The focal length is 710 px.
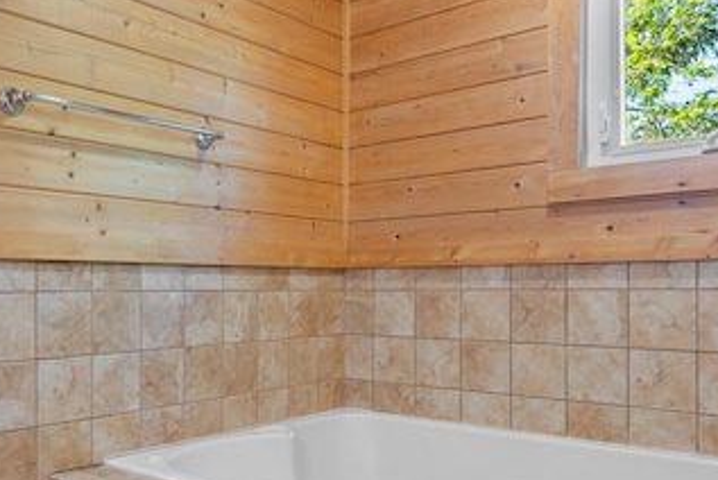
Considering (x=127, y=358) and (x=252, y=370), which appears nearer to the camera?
(x=127, y=358)

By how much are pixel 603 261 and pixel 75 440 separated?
5.28ft

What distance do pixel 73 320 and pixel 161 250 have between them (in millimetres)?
366

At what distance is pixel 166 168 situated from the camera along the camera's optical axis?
6.76 feet

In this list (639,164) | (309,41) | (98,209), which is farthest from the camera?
(309,41)

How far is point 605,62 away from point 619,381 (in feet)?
3.17

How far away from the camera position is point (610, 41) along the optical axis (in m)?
2.40

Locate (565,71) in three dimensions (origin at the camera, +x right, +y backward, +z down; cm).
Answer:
(61, -240, -51)

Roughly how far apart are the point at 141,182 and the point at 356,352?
116cm

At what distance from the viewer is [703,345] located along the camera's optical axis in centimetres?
214

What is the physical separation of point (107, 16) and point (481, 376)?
1.64m

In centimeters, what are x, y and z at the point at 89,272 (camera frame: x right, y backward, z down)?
(-71, -178, 9)

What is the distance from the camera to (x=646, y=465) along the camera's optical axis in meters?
2.10

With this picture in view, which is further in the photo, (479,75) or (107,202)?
(479,75)

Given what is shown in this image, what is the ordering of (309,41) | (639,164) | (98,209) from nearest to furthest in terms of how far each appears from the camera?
(98,209) → (639,164) → (309,41)

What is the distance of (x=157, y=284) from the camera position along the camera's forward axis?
1.99 m

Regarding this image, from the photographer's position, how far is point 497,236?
2495mm

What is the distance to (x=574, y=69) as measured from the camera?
239 centimetres

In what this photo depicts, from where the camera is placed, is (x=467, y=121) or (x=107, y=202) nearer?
(x=107, y=202)

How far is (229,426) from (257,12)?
140 centimetres

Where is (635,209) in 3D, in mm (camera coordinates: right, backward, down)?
(772, -2261, -80)

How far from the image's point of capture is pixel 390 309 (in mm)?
2703

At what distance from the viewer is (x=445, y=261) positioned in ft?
8.45
